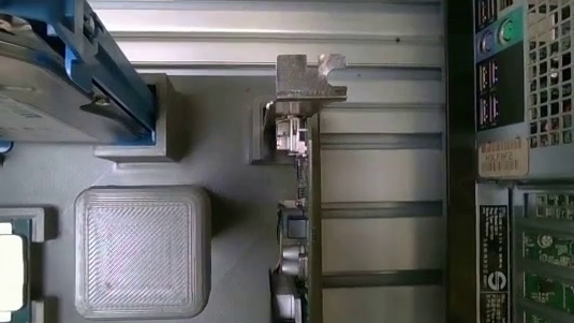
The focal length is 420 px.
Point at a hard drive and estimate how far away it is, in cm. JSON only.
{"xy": [13, 75], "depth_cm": 10.5}
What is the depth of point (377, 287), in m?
0.239
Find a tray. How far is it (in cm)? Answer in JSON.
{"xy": [229, 237], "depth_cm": 22.8}
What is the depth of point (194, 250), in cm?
8.9
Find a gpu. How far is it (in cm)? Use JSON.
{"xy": [312, 237], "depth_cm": 15.3}
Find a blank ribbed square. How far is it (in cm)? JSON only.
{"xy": [141, 252], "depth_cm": 8.8}
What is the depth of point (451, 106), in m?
0.229
